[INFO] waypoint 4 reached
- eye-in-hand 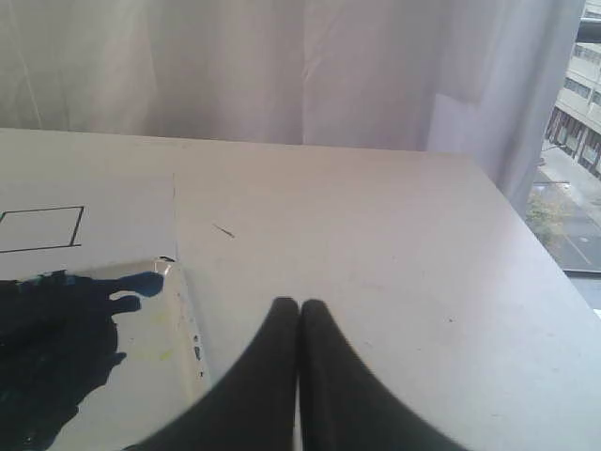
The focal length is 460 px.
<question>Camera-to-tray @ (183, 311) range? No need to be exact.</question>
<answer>~389 mm</answer>
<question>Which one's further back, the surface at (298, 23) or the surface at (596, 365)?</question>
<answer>the surface at (298, 23)</answer>
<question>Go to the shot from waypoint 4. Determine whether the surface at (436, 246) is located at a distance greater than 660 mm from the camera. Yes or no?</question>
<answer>no</answer>
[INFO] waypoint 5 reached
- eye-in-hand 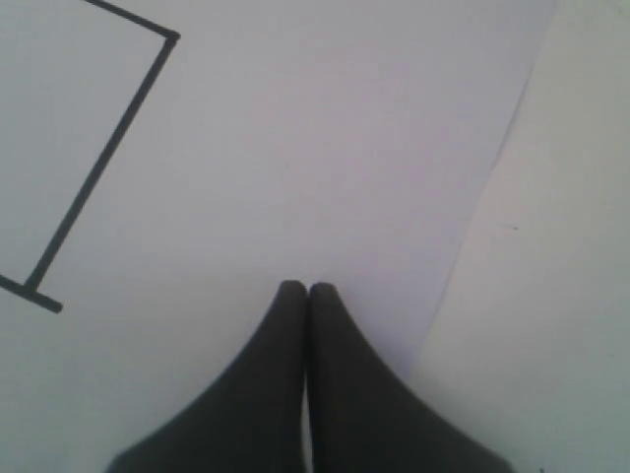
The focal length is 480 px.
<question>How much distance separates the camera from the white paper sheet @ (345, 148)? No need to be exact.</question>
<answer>~143 mm</answer>
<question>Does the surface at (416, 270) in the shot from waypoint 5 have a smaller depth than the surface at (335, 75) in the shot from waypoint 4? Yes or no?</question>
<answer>yes</answer>
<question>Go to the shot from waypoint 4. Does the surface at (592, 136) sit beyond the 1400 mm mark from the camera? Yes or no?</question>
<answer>yes</answer>
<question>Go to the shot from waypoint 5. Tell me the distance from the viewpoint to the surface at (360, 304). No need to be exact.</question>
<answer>~132 mm</answer>
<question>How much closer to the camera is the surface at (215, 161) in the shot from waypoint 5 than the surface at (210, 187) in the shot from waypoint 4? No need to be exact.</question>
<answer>463 mm</answer>
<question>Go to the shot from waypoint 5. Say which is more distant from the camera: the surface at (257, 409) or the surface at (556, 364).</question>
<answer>the surface at (556, 364)</answer>
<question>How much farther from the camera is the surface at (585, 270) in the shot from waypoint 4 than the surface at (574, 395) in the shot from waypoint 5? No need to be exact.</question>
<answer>1540 mm</answer>
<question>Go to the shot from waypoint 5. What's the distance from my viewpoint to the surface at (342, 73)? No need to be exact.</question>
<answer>~148 mm</answer>
